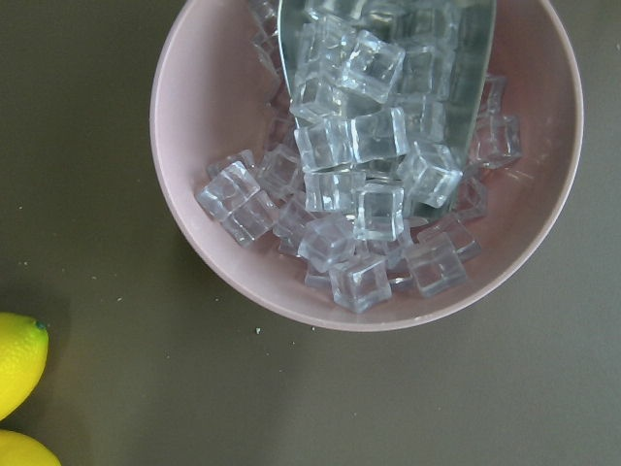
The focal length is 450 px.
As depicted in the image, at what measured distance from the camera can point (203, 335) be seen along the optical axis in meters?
0.305

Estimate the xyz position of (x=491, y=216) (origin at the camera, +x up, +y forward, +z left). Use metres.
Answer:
(0.008, 0.248, -0.099)

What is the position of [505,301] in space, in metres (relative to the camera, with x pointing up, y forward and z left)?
(-0.046, 0.292, -0.126)

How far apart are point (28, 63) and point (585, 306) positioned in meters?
0.417

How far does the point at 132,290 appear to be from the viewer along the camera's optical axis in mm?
310

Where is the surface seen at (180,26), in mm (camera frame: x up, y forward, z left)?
(98, 215, 63)

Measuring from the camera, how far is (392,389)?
29.5 cm

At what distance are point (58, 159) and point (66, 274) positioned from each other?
81 millimetres

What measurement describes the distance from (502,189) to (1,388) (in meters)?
0.312

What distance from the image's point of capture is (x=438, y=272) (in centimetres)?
22.3

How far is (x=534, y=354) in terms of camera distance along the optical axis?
29.0cm

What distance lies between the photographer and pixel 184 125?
23.5 cm

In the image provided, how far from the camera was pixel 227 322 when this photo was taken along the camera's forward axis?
30.4 centimetres

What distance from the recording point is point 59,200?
1.037 feet

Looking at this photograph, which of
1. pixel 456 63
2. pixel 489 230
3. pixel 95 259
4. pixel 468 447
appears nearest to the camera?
pixel 456 63

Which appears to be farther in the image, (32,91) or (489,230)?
(32,91)

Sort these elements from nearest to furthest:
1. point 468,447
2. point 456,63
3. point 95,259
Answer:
point 456,63 → point 468,447 → point 95,259

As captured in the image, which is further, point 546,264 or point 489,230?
point 546,264

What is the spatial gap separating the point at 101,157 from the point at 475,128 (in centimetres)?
24.8

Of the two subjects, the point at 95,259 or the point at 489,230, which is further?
the point at 95,259

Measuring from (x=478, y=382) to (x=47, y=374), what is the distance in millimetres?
293

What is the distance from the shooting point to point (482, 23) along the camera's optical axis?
200mm

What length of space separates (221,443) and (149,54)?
0.893 feet
